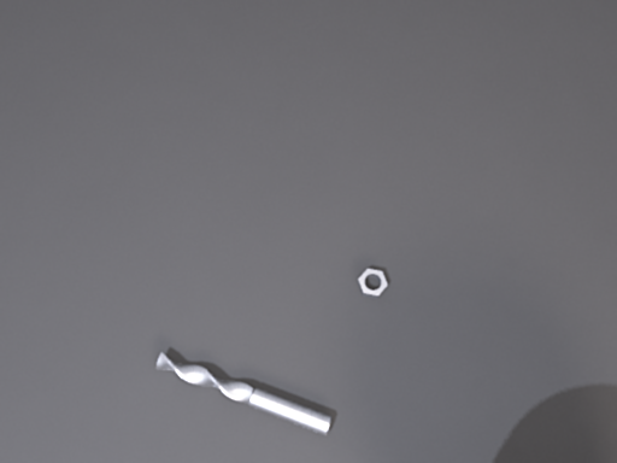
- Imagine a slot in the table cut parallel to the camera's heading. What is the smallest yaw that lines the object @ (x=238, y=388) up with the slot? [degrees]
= 70
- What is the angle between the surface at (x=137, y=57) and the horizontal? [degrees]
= 0
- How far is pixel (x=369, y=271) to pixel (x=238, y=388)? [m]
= 0.085
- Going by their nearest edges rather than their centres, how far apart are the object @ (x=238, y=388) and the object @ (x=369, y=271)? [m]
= 0.060
